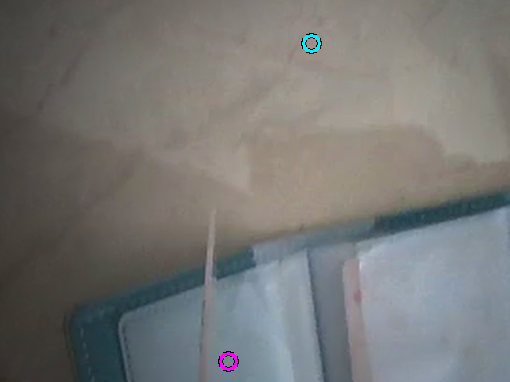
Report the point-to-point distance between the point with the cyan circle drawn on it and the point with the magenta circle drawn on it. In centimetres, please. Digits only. 9.0
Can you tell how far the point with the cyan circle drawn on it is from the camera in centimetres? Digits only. 21.0
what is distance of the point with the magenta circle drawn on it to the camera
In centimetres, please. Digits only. 18.7
